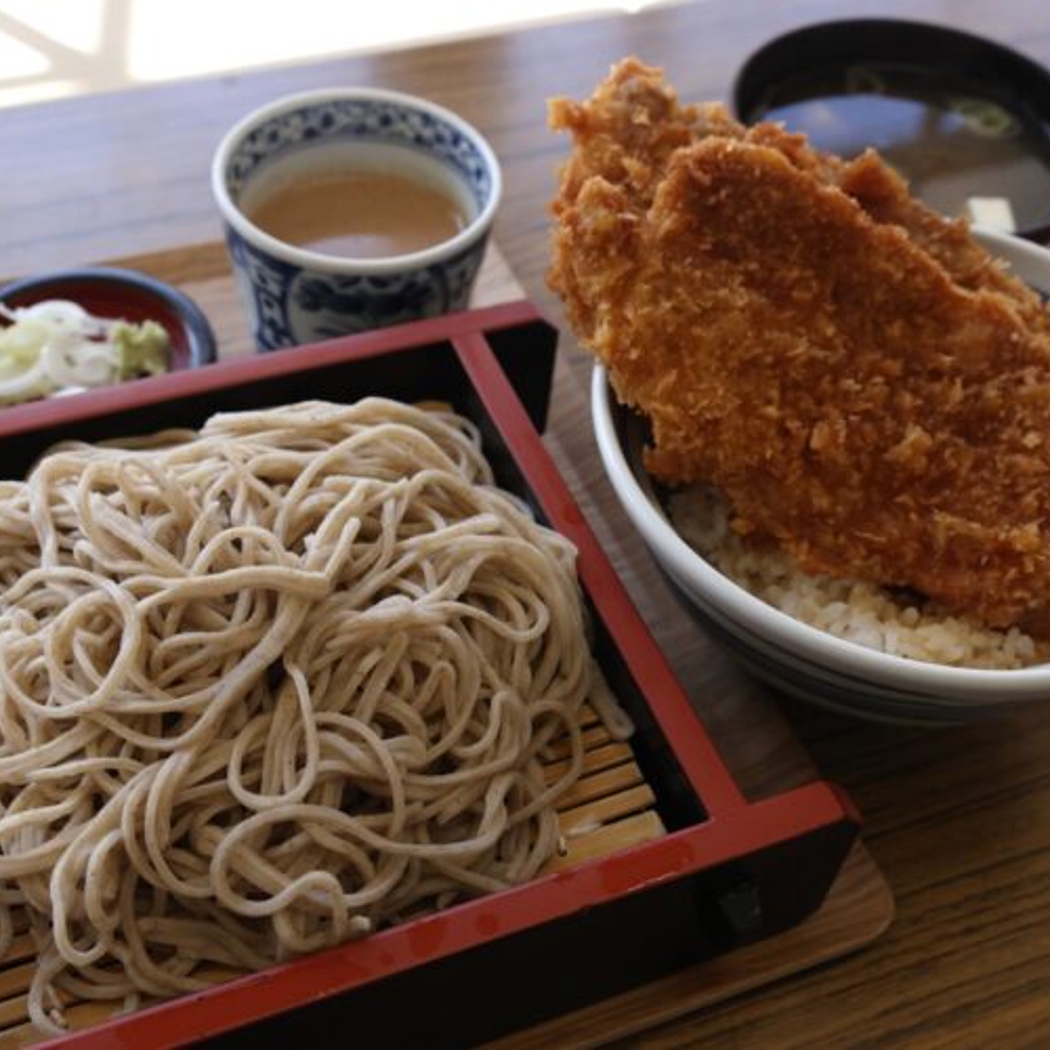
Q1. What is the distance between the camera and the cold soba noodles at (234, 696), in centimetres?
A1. 38.9 cm

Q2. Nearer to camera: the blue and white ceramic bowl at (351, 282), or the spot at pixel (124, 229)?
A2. the blue and white ceramic bowl at (351, 282)

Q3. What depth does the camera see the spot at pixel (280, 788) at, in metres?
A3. 0.386 m

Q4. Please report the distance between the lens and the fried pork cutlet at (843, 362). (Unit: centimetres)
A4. 41.5 cm

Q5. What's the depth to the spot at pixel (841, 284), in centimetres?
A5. 41.7 cm

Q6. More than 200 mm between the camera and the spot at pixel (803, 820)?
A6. yes

